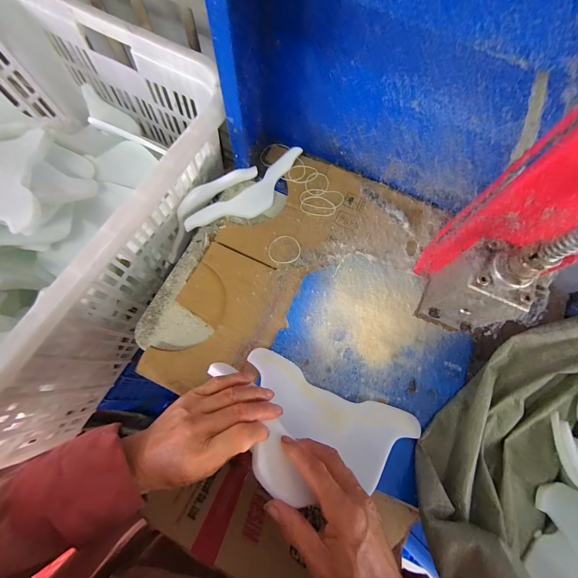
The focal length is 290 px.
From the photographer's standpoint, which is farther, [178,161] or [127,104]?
[127,104]

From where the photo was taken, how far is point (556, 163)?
0.390 ft

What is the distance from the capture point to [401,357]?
450mm

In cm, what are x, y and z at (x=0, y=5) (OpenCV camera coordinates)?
(-55.8, -54.8, 55.2)

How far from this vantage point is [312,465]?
0.900 ft

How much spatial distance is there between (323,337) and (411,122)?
0.357 meters

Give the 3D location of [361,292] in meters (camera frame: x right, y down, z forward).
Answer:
(0.121, 0.006, 0.481)

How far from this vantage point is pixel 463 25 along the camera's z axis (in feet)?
1.056

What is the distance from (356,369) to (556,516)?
326 millimetres

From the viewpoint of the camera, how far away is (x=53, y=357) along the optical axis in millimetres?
434

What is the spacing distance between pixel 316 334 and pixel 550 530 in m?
0.418

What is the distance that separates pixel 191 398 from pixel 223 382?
3.5cm

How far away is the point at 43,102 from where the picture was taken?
690 mm

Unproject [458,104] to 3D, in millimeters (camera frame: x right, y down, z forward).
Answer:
(228, -248, 384)

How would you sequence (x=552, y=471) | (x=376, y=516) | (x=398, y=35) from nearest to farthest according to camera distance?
(x=376, y=516)
(x=398, y=35)
(x=552, y=471)

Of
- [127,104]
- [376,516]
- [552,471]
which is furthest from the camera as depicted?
[127,104]

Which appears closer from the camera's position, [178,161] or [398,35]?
[398,35]

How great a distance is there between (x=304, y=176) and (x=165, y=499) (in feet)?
1.804

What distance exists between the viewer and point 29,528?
9.19 inches

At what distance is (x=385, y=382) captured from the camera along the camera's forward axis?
44.0cm

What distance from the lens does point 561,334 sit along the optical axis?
0.357 meters

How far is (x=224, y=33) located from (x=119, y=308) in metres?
0.463

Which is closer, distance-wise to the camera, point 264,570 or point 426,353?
point 264,570
